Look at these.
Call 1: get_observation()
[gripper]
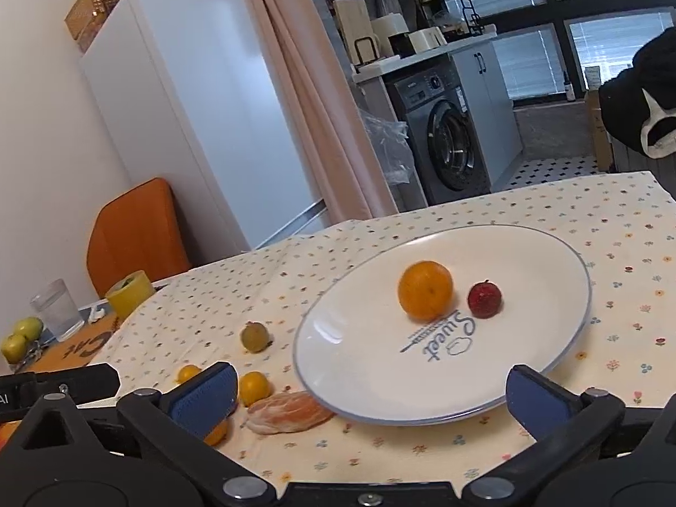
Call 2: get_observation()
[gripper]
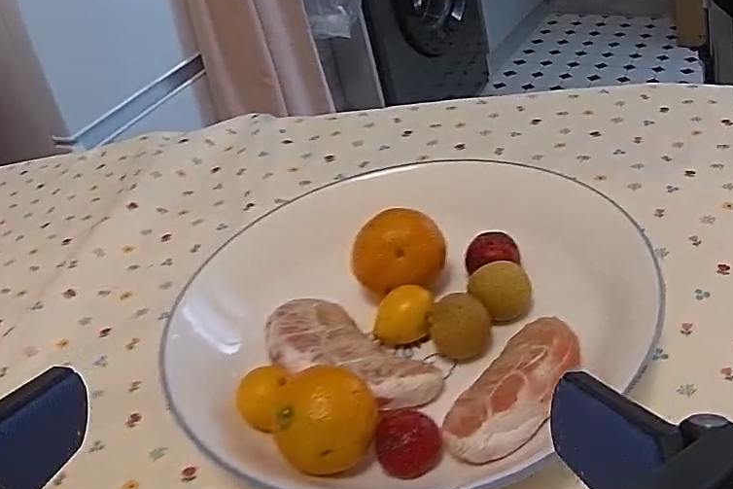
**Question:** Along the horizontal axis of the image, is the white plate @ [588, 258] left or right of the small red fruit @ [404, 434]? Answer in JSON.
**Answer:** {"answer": "right"}

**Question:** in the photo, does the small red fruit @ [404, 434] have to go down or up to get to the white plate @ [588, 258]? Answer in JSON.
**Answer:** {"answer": "up"}

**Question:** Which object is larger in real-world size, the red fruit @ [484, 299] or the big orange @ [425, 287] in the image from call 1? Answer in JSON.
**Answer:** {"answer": "big orange"}

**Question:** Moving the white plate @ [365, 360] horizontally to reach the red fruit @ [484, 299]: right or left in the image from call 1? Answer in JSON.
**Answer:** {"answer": "right"}

